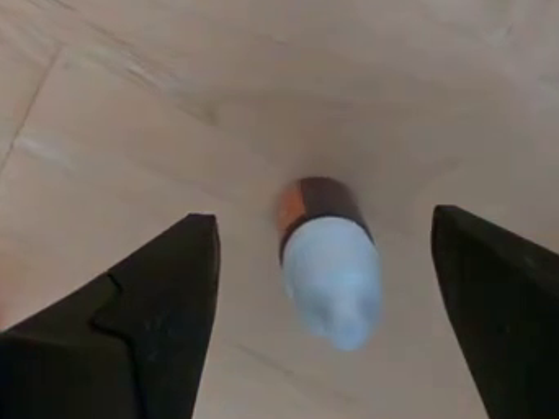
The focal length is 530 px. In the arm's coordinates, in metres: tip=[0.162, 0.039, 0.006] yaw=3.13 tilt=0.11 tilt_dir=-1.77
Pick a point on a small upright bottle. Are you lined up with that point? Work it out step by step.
Small upright bottle: at (327, 267)
Going straight down, the gripper lands at: (329, 224)
Gap right in the picture ≈ -0.001 m
Gap up in the picture ≈ -0.005 m
Picture right, in the arm's axes = (cos(yaw), sin(yaw)) = (cos(3.13), sin(3.13)) = (-1.000, 0.012)
Picture up, in the arm's axes = (-sin(yaw), cos(yaw)) = (-0.012, -1.000)
Move = gap right × picture right + gap up × picture up = -0.001 × (-1.000, 0.012) + (-0.005) × (-0.012, -1.000) = (0.001, 0.005) m
New position = tip + move = (0.162, 0.039) + (0.001, 0.005) = (0.163, 0.044) m
Length of the move = √(0.001² + 0.005²) = 0.005 m
Lined up (within 0.02 m)? 0.005 < 0.02, so yes
